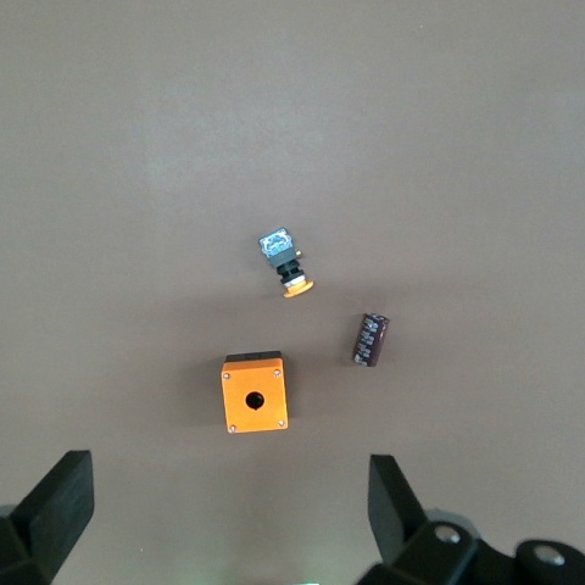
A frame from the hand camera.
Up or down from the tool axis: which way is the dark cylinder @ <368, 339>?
Move down.
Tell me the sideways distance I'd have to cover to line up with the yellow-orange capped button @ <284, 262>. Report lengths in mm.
Around 36 millimeters right.
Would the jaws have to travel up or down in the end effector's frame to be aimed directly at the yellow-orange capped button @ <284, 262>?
Go up.
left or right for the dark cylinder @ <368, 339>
Right, I think.
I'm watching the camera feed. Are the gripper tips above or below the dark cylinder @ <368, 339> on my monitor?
The gripper tips appear below the dark cylinder @ <368, 339> in the photo.
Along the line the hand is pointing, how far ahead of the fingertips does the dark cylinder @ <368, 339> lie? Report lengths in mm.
Approx. 406 millimeters.
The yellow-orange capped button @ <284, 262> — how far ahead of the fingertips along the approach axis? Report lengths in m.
Around 0.398 meters forward.
